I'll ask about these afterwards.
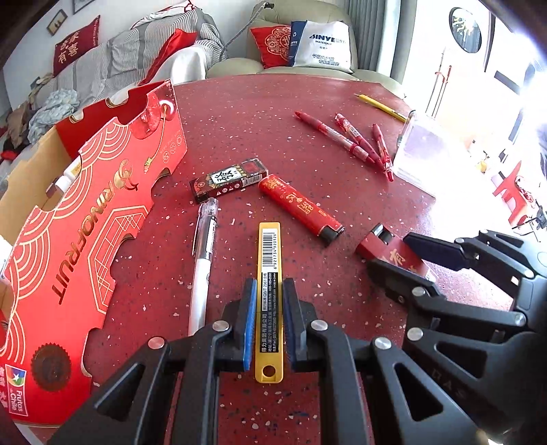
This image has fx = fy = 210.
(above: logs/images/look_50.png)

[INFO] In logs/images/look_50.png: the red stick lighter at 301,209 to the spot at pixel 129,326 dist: 15 cm
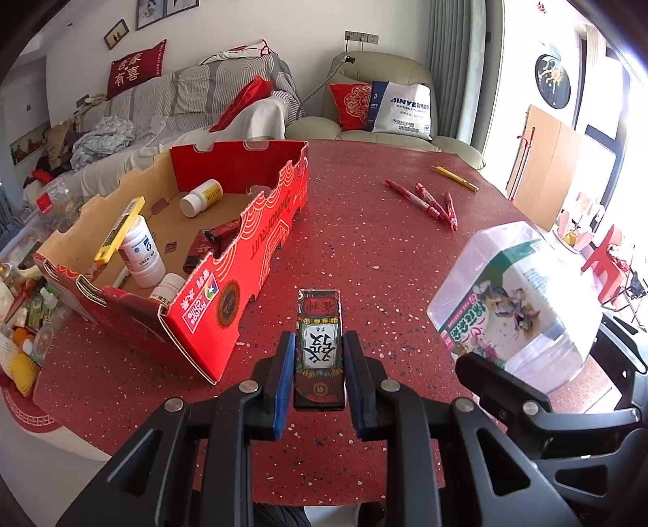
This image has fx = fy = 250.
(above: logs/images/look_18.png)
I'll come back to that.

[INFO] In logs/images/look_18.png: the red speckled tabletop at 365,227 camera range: 31 cm
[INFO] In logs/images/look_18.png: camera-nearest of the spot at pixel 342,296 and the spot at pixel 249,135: The spot at pixel 342,296
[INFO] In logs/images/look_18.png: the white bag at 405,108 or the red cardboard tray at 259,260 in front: The red cardboard tray
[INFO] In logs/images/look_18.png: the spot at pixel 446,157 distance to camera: 60 cm
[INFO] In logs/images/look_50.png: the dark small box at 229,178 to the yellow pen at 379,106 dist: 35 cm
